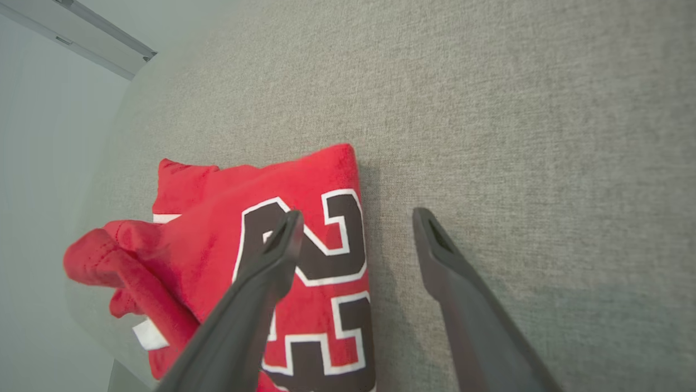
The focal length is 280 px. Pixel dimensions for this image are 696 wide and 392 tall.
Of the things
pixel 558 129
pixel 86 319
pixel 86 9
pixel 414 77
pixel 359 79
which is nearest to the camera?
pixel 558 129

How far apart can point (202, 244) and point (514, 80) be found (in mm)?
199

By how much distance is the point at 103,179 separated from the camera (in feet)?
1.359

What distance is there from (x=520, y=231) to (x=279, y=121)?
16.7 cm

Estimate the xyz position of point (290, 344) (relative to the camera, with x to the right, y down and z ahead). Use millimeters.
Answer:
(-24, 63, 116)

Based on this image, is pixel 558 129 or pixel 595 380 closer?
pixel 595 380

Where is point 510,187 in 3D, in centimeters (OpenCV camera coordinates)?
(6.8, -0.4, 11.5)

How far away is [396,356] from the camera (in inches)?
4.93

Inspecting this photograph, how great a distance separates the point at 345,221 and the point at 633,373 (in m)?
0.113

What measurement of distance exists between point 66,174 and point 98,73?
334 mm

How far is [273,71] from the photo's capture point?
22.7cm

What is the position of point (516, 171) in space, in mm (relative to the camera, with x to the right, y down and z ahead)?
(71, -10, 115)

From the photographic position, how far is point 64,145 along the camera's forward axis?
73.9 cm

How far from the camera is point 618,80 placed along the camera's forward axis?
103 mm

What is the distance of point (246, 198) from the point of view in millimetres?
161

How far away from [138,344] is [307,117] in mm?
275

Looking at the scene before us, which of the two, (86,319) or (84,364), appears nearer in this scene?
(86,319)

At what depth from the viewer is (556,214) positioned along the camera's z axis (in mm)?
104

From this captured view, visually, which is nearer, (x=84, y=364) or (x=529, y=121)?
(x=529, y=121)

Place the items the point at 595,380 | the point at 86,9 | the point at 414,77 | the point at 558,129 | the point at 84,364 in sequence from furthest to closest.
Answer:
1. the point at 86,9
2. the point at 84,364
3. the point at 414,77
4. the point at 558,129
5. the point at 595,380

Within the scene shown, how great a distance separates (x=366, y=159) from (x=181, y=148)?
22.3 centimetres

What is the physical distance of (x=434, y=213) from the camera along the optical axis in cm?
12.8

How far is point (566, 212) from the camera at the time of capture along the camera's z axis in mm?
103
